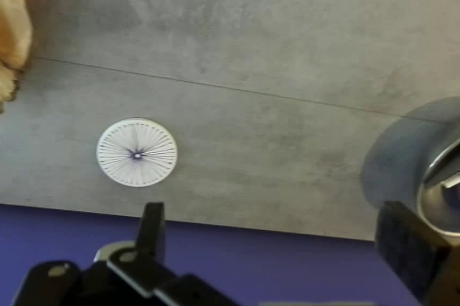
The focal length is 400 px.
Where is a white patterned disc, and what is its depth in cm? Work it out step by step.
Position in the image: (136, 145)
Endpoints: (96, 152), (176, 152)
Size in the image = 176 - 96 = 80 px
True size ≈ 10.6 cm
Depth = focal length · true size / size in the image = 400 · 10.6 / 80 = 53.0 cm
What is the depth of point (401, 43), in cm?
47.0
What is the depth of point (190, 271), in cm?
60.5
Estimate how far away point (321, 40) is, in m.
0.462
